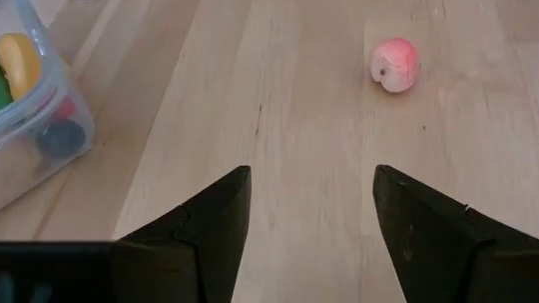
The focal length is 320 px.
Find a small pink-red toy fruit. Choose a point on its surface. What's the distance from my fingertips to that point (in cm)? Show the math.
Where the fingertips would meet: pixel (315, 183), depth ≈ 11.0 cm
Small pink-red toy fruit: pixel (394, 58), depth ≈ 19.0 cm
Forward = object depth − fingertip depth = 19.0 − 11.0 = 8.0 cm
Right of the fingertips ≈ 5.4 cm
Down from the fingertips ≈ -5.9 cm
Straight-line distance = √(forward² + right² + down²) = √(8.0² + 5.4² + (-5.9)²) = 11.3 cm
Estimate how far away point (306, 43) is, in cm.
23.7
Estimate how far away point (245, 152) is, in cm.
19.9
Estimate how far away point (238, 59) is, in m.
0.239
